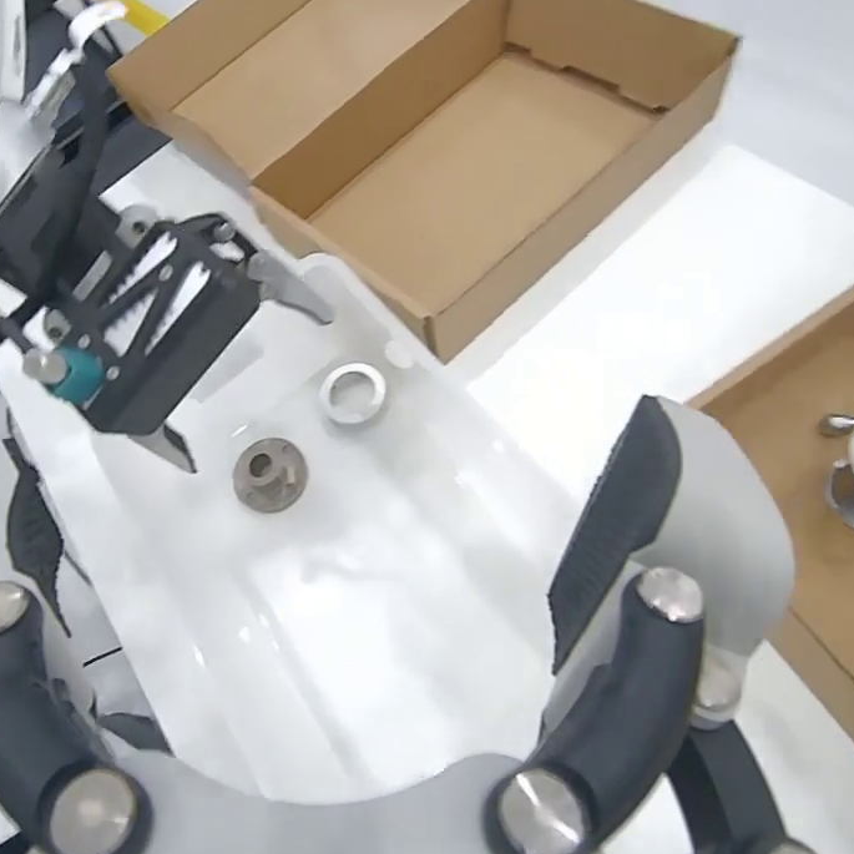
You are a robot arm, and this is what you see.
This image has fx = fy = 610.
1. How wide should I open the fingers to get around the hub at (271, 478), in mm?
~54 mm
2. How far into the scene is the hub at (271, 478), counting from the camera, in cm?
~41.3 cm
